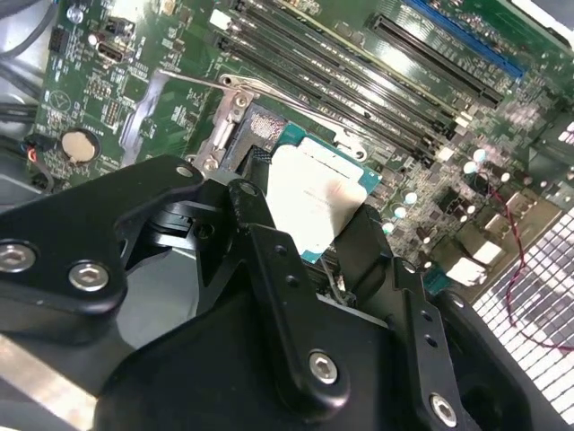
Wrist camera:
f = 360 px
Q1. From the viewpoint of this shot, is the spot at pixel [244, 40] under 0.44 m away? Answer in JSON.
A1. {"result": true}

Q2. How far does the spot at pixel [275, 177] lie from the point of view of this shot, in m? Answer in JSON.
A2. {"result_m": 0.15}

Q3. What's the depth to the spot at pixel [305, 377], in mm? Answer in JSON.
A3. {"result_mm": 60}

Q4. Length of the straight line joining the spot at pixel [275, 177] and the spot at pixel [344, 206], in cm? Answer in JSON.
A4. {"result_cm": 3}

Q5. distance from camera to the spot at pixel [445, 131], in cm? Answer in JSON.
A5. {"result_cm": 21}

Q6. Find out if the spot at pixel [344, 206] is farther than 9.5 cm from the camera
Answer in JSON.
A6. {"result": true}

